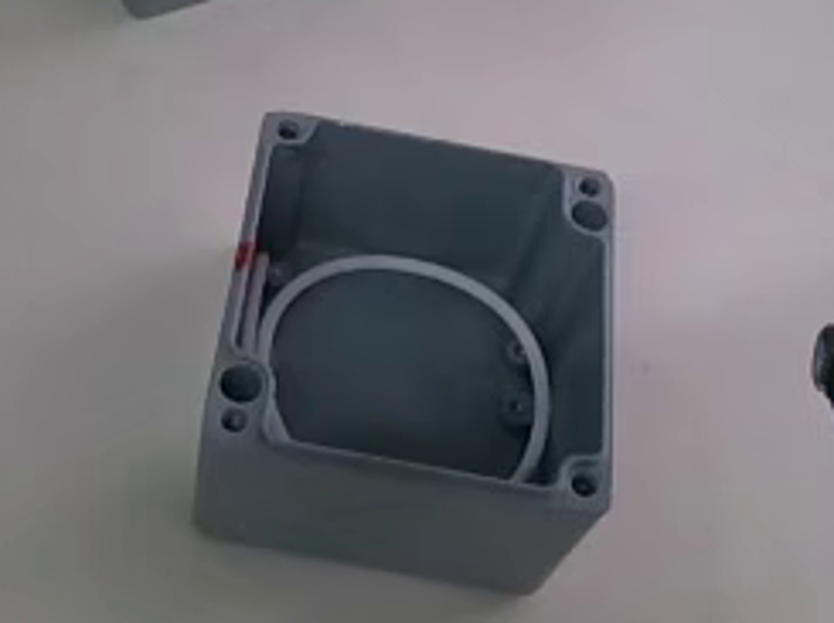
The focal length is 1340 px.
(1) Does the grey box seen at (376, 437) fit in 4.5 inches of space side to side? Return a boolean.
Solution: true
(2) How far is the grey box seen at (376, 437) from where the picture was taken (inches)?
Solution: 9.4 inches
